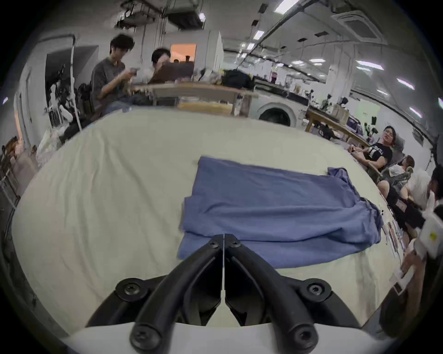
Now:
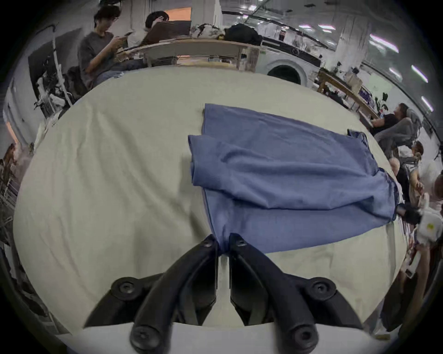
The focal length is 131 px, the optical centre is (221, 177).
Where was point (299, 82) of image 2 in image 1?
[288, 123]
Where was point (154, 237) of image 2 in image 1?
[156, 259]
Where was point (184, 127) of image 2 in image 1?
[181, 176]
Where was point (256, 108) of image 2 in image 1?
[242, 160]
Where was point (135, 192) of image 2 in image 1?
[143, 225]
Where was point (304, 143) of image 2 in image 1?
[280, 190]
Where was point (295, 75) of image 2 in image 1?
[285, 116]
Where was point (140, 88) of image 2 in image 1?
[147, 129]
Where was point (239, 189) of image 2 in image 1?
[220, 229]
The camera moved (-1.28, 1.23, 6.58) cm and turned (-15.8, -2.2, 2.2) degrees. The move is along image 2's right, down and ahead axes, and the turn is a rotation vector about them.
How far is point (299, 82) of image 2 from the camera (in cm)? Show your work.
In image 1: (288, 123)
Lens distortion: too large to triangulate
Depth ≈ 86.8 cm
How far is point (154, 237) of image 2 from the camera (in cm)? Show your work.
In image 1: (156, 259)
Lens distortion: too large to triangulate
Depth ≈ 12.3 cm
